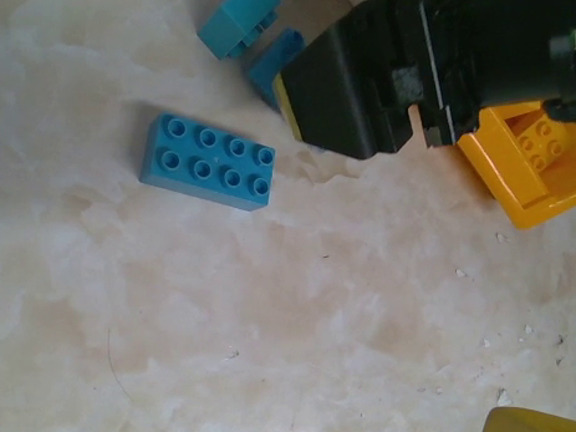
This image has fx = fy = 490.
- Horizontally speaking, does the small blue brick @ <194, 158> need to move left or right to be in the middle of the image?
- Right
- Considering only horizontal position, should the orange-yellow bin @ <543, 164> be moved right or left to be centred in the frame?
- Left
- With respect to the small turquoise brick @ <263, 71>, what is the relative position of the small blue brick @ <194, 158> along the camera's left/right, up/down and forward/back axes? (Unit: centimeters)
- 3.4 cm to the left, 5.0 cm down, 2.1 cm back
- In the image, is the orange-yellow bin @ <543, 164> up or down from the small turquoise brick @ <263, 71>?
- Down
